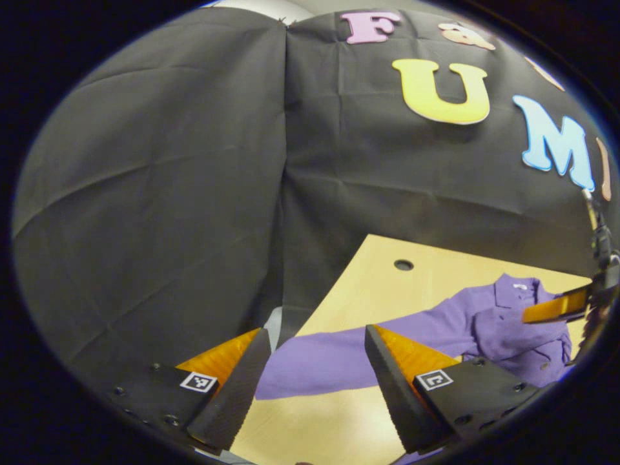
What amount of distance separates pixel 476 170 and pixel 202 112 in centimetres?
93.2

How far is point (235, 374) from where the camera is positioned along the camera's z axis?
0.246 feet

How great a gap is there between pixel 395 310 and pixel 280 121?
947 mm

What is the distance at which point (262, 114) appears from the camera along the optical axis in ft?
2.38

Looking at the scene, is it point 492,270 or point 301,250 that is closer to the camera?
point 492,270

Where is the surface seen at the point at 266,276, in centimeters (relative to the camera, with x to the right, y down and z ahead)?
(-21.7, 24.4, 98.5)

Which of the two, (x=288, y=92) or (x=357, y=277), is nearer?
(x=357, y=277)

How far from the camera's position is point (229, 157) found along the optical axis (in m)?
0.66

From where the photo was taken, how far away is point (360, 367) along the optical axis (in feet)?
0.85

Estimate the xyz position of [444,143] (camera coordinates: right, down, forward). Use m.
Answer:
(0.445, -0.347, 0.524)

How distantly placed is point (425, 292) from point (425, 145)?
53.8cm

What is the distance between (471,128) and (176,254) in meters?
1.07

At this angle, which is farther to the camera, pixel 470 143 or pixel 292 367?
pixel 470 143

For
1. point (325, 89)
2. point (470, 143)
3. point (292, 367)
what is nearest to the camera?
point (292, 367)

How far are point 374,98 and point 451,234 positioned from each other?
63.7 cm

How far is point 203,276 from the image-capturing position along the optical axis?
65.1 cm

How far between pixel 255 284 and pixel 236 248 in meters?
0.24

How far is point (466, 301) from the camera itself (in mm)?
367

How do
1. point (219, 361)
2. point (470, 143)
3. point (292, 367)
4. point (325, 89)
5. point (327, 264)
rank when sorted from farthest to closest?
1. point (327, 264)
2. point (325, 89)
3. point (470, 143)
4. point (292, 367)
5. point (219, 361)

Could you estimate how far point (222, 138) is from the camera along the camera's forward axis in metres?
0.61

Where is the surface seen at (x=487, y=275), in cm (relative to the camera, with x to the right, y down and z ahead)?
(56.5, 15.3, 46.4)

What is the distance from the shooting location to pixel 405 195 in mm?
674

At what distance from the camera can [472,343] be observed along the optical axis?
0.25 metres
